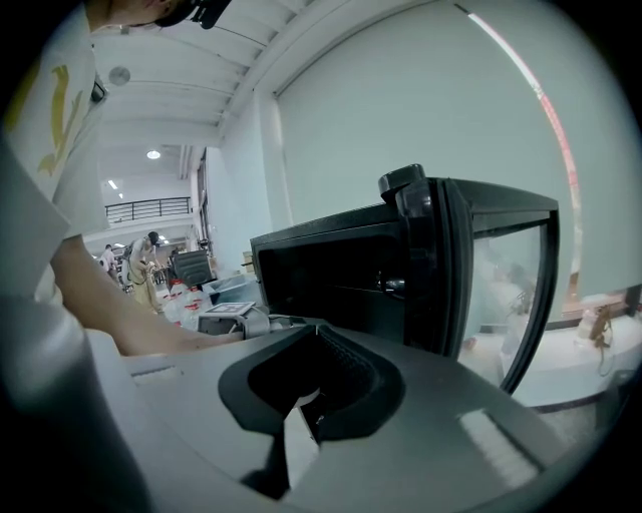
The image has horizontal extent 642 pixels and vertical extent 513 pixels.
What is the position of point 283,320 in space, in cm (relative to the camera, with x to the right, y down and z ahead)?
(-5.2, 9.1, 19.5)

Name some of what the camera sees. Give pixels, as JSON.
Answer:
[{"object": "open door", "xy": [472, 270]}]

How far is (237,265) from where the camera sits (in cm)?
166.9

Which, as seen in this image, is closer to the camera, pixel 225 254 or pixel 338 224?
pixel 338 224

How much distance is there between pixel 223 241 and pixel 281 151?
1.486 m

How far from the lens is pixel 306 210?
3.496ft

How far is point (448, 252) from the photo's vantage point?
0.065 metres

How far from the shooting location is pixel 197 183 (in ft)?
10.297

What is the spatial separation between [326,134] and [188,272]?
2.159 metres

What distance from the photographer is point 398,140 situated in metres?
0.594

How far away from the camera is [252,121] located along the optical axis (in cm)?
103.2

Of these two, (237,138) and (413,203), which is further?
(237,138)

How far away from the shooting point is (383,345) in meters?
0.075

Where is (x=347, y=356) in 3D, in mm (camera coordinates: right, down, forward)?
(14, 56, 74)

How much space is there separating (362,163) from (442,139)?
1.373 ft

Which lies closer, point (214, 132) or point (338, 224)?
point (338, 224)

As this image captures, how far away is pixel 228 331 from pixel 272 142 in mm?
1359

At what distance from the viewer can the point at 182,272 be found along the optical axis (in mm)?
1525
